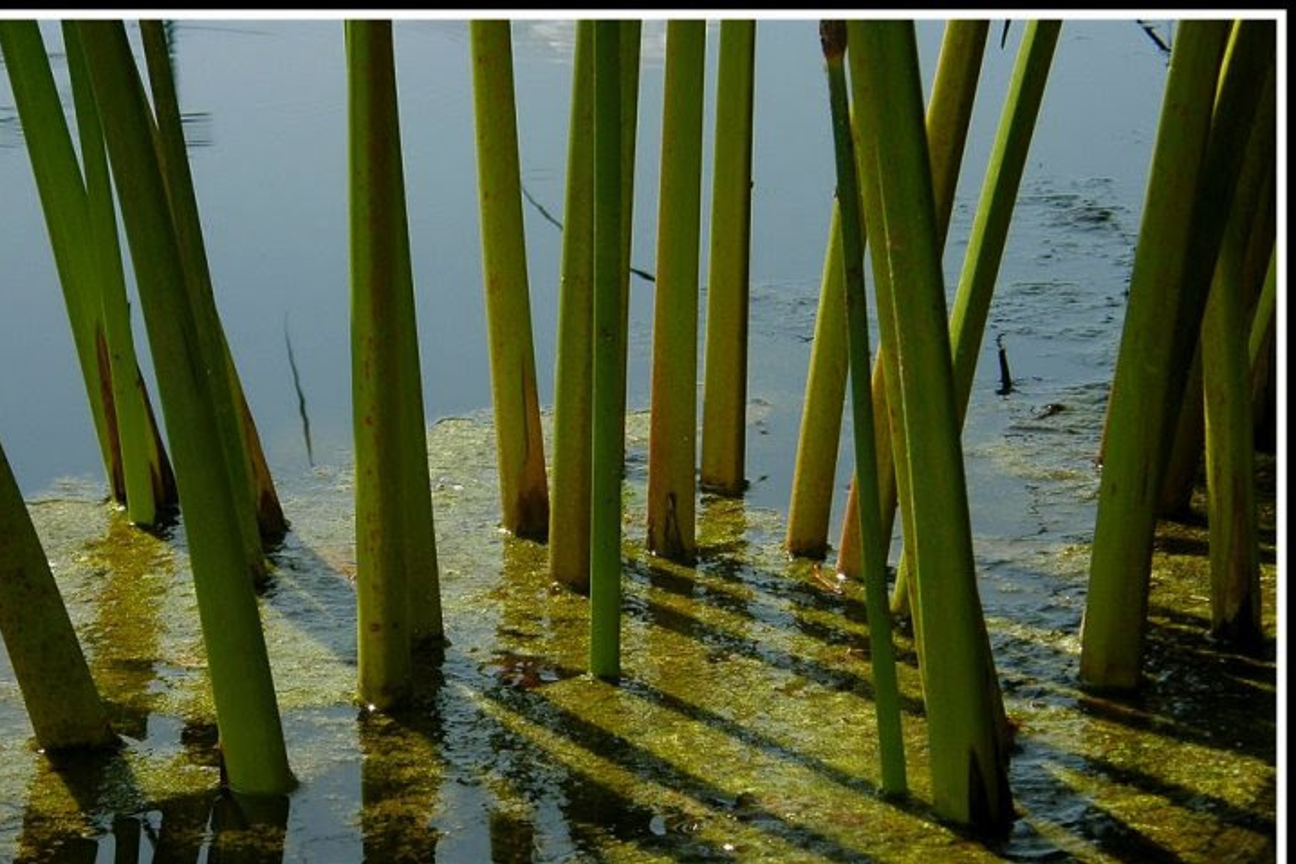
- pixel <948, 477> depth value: 1.28m
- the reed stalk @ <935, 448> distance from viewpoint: 1.27m
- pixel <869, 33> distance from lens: 1.21m
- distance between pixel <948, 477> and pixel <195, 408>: 0.40m
